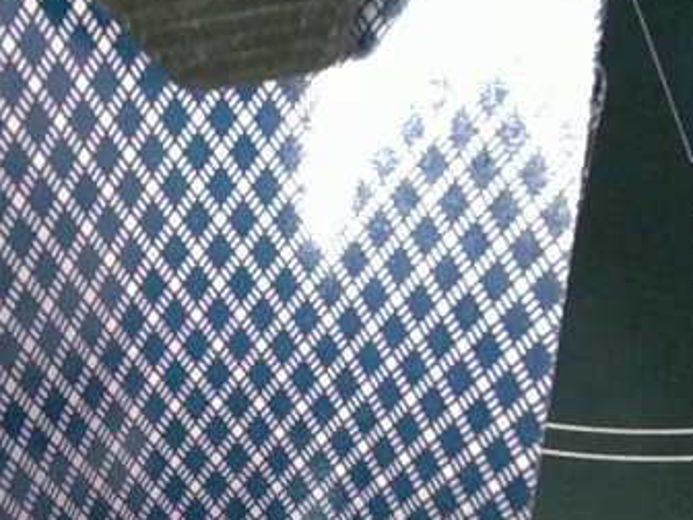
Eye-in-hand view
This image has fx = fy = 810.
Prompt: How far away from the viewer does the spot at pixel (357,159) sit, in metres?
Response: It's roughly 0.066 m from the lens.

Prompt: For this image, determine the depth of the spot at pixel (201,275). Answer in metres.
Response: Depth: 0.067 m.

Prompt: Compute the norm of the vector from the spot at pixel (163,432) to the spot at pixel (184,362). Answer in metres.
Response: It's about 0.007 m.

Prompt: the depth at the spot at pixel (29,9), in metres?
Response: Maybe 0.058 m.

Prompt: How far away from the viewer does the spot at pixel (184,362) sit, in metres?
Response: It's about 0.069 m away.

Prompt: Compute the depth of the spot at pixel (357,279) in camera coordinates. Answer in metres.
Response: I'd say 0.069 m.

